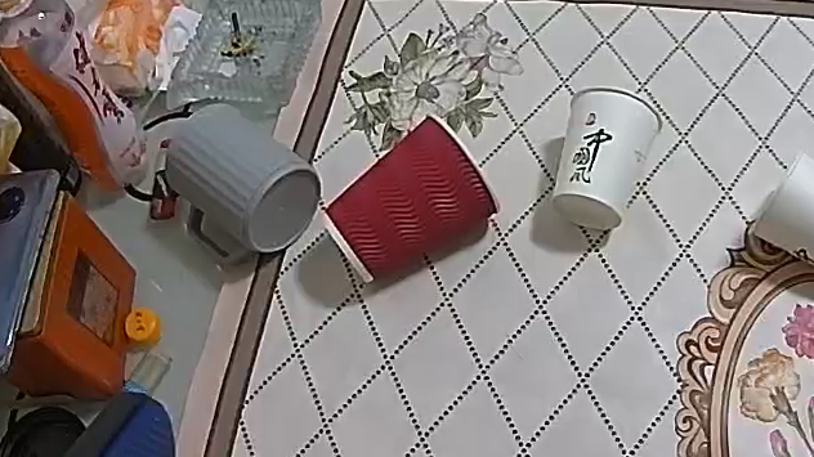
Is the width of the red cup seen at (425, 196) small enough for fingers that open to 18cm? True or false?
True.

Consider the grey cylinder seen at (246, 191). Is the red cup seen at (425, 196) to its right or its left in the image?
right

